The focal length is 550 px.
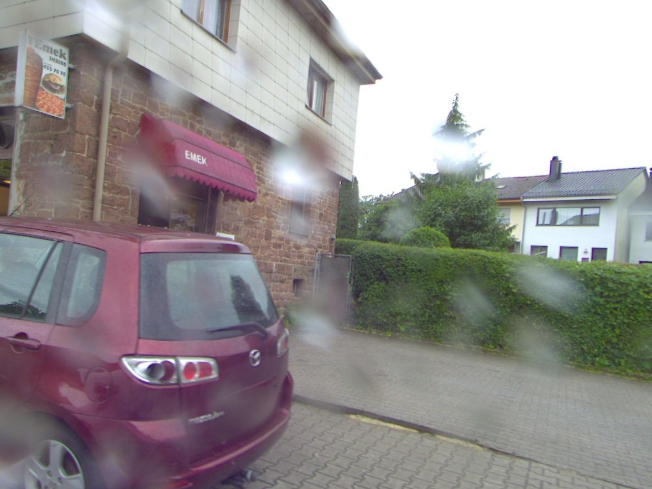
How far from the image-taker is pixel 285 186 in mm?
12422

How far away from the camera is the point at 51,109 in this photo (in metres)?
6.61

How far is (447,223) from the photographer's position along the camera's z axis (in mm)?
19094

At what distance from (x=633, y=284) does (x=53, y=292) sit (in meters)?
11.3

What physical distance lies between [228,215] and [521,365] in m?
6.20

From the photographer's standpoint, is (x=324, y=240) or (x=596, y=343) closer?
(x=596, y=343)

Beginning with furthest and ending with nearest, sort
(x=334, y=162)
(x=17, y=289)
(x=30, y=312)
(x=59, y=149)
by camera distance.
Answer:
(x=334, y=162)
(x=59, y=149)
(x=17, y=289)
(x=30, y=312)

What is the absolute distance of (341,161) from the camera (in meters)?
14.7

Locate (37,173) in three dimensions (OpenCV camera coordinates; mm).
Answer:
(-3924, -933, 7112)

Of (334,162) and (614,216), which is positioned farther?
(614,216)

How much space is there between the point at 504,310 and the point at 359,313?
3200 millimetres

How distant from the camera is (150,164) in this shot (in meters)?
7.86

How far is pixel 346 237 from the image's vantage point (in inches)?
1563

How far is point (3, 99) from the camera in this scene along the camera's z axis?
24.6 ft

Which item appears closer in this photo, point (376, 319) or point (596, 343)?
point (596, 343)

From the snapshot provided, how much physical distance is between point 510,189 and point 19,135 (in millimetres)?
42516

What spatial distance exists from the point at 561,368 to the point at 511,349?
3.33 ft

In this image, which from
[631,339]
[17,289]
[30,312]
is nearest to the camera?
[30,312]

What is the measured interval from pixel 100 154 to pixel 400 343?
7.23 m

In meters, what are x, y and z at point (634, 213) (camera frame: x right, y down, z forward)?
(21.08, -1.96, 40.38)

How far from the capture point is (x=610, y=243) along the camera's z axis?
127 feet

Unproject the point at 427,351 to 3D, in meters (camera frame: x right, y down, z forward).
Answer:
(1.99, 2.04, 10.98)

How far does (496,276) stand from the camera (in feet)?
39.6
